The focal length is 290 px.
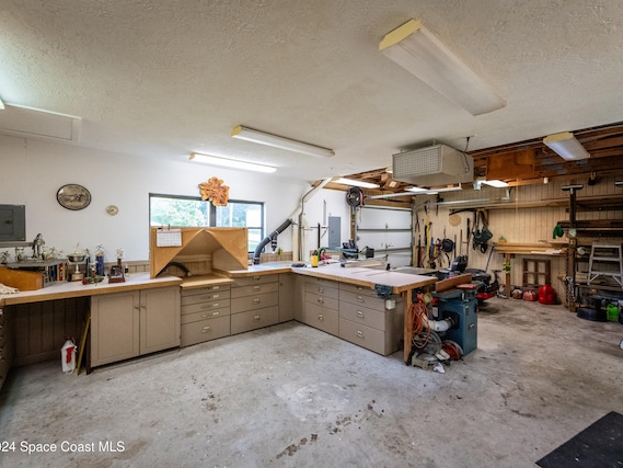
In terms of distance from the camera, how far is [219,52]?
1.79m

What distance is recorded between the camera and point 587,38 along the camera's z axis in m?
1.55

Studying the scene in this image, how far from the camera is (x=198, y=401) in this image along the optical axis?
2693 mm

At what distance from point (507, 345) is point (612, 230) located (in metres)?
4.06

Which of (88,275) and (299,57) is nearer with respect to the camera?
(299,57)

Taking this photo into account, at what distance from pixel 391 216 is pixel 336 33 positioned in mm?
7544

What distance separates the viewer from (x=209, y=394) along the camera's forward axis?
2811mm

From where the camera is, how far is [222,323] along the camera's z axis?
4212 millimetres

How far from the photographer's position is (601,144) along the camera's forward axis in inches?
138

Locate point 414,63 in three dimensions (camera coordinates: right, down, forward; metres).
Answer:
(0.63, -1.03, 1.70)

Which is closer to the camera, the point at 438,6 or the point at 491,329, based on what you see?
the point at 438,6

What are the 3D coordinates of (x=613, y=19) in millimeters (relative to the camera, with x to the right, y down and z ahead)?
(1552, -1099, 1389)

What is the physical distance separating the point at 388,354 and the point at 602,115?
3313 mm

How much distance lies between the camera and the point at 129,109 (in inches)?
106

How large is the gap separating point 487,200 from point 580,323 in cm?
345

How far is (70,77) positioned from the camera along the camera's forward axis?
2.14 metres

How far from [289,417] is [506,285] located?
6535mm

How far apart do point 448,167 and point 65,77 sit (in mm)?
3522

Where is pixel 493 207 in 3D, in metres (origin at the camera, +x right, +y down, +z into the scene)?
(4.73, -0.68, 7.20)

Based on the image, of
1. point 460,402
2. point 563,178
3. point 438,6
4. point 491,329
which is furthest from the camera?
point 563,178

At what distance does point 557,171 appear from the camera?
539 centimetres

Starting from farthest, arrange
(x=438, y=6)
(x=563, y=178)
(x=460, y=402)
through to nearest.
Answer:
1. (x=563, y=178)
2. (x=460, y=402)
3. (x=438, y=6)

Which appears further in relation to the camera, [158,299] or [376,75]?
[158,299]
